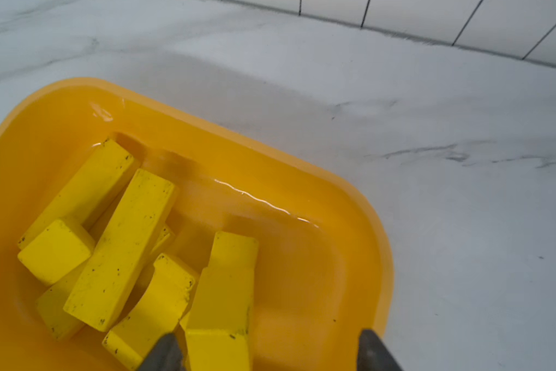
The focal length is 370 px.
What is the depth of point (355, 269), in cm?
23.0
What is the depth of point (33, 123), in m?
0.240
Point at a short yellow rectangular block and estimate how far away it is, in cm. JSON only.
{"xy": [102, 287], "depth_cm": 22.3}
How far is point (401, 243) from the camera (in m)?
0.255
